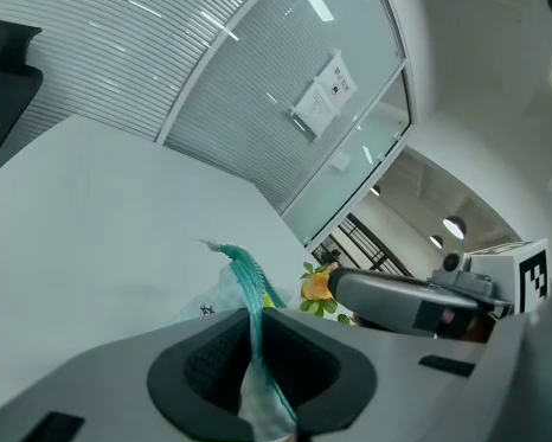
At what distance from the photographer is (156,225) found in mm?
332

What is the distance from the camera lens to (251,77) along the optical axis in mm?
721

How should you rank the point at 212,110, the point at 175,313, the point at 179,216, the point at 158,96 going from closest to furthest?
the point at 175,313
the point at 179,216
the point at 158,96
the point at 212,110

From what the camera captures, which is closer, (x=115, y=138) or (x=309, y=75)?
(x=115, y=138)

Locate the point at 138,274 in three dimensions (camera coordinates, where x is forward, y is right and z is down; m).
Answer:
(0.227, -0.216, 0.085)

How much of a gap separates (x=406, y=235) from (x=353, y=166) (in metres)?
2.931

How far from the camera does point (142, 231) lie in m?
0.294

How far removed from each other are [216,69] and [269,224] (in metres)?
0.730

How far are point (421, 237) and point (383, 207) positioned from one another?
1155 millimetres

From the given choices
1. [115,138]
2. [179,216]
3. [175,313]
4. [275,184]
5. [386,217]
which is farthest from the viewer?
[386,217]

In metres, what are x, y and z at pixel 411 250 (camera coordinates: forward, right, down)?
(3.698, 3.181, 0.674)

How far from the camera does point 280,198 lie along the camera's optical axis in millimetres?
1447

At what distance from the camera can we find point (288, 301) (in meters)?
0.433

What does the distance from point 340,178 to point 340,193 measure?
194 millimetres

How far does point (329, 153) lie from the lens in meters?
1.390

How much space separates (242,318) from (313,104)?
3.929ft

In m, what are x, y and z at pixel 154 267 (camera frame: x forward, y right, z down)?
(0.260, -0.207, 0.080)

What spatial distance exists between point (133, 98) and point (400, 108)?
2392 mm

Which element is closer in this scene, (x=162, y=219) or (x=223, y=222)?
(x=162, y=219)

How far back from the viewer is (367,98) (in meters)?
1.186

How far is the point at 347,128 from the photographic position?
129.8 centimetres

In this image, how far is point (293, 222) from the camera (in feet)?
7.767
